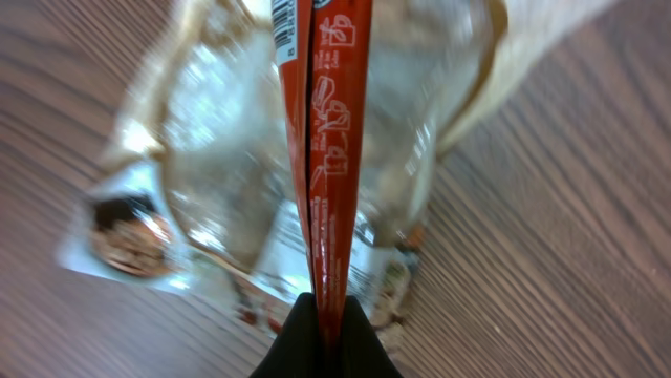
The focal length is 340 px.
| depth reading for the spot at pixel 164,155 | 14.2 cm |
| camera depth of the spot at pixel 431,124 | 14.8 cm |
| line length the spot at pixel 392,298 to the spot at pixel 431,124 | 7.6 cm |
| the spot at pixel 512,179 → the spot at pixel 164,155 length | 15.0 cm |
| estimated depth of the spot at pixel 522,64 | 13.8 cm |
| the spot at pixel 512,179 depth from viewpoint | 14.9 cm |
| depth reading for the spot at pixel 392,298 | 14.2 cm |
